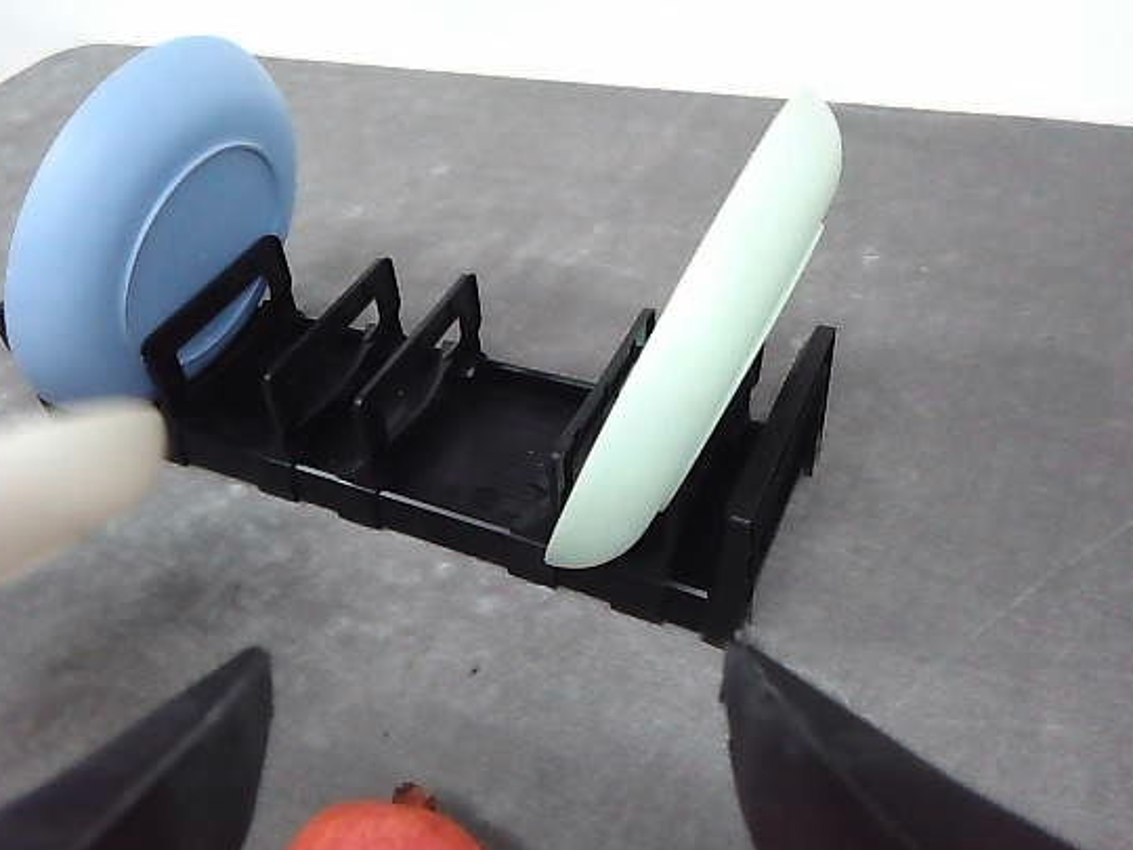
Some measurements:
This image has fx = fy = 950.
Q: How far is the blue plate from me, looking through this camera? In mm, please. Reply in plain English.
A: From the look of it, the blue plate is 417 mm from the camera.
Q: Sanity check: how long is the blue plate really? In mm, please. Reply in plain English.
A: The actual length of the blue plate is close to 181 mm.
